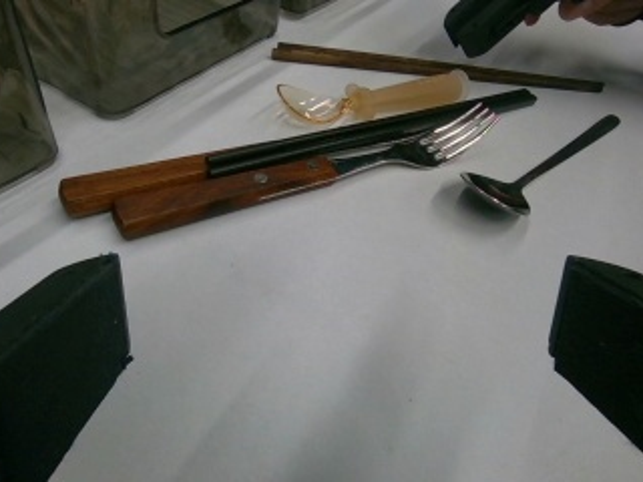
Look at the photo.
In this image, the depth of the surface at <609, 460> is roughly 151 mm.
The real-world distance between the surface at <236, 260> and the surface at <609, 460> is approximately 148 mm.
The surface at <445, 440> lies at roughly 143 mm from the camera.
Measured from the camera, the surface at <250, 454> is 128 mm away.
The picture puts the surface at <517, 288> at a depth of 193 mm.
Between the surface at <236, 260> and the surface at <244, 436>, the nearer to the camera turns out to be the surface at <244, 436>.
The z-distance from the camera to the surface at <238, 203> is 184 mm.
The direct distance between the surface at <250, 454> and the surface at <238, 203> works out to 98 mm.
